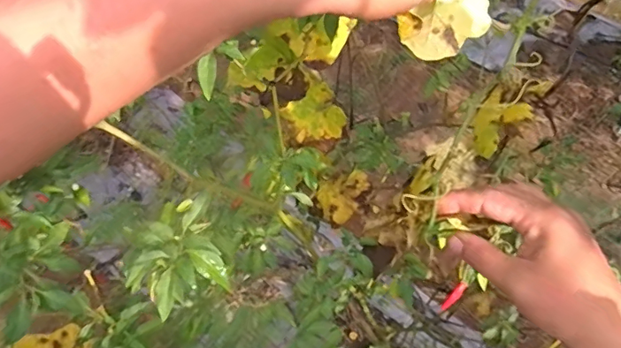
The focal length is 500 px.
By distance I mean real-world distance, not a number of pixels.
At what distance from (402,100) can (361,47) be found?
3.40 inches

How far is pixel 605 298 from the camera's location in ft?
0.925

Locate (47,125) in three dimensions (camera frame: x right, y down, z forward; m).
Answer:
(-0.127, -0.023, 0.238)

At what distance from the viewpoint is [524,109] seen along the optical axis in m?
0.438

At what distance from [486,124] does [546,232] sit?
0.186 meters

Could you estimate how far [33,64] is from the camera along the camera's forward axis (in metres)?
0.215

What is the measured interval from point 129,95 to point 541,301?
25.8 centimetres

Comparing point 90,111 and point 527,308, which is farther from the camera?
point 527,308

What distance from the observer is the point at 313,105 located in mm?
490

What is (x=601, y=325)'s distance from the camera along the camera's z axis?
275mm

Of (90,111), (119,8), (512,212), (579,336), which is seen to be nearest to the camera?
(119,8)

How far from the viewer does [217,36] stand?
9.19 inches

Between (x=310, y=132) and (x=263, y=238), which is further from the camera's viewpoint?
(x=310, y=132)

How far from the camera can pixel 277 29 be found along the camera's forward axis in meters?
0.390

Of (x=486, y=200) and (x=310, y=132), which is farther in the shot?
(x=310, y=132)

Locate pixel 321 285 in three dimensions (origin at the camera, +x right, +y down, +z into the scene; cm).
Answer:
(0.9, 9.3, 41.0)

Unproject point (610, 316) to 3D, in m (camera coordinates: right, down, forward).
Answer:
(0.167, 0.079, 0.276)

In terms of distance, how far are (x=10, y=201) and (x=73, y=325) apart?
0.219 m

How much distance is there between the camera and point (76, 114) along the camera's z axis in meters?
0.240

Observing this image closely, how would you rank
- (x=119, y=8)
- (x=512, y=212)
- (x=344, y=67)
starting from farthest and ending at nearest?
(x=344, y=67), (x=512, y=212), (x=119, y=8)

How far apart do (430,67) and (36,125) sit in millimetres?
490

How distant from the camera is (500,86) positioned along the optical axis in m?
0.468

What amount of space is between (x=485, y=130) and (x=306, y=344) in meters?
0.255
